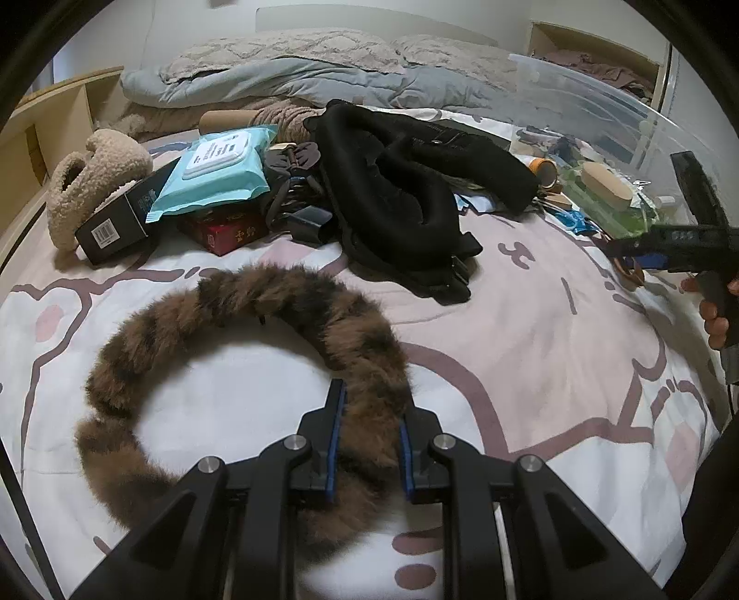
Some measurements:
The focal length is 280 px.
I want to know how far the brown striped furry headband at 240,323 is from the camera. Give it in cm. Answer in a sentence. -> From where the picture was taken, the brown striped furry headband at 240,323 is about 14.0 cm away.
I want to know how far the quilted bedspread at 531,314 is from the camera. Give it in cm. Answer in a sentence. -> From where the picture was taken, the quilted bedspread at 531,314 is about 15.6 cm away.
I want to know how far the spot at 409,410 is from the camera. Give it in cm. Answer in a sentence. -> From where the picture was taken, the spot at 409,410 is about 9.6 cm away.
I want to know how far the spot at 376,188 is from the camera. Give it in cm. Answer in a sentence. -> From where the picture was taken, the spot at 376,188 is about 18.0 cm away.
